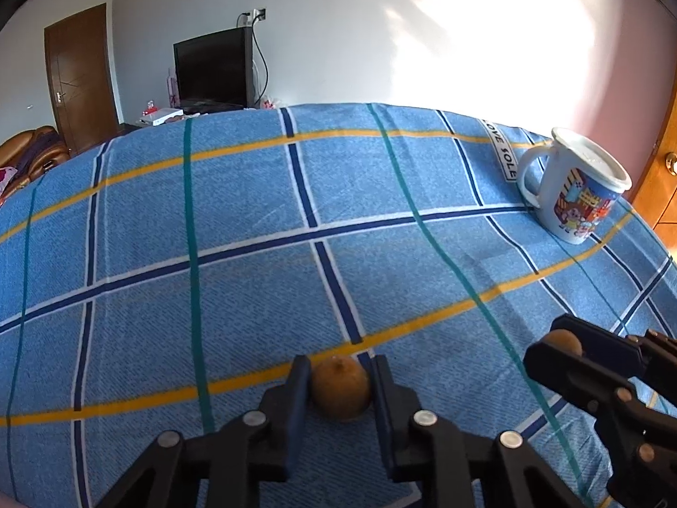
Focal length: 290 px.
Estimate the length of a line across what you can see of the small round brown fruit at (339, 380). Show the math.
Physical size ~ 2.6 cm
Endpoints: (338, 354), (341, 421)
Apparent size = sqrt((341 - 338)**2 + (421 - 354)**2) = 67 px
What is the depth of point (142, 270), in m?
0.143
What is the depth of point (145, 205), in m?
0.152
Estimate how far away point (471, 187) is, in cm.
22.6
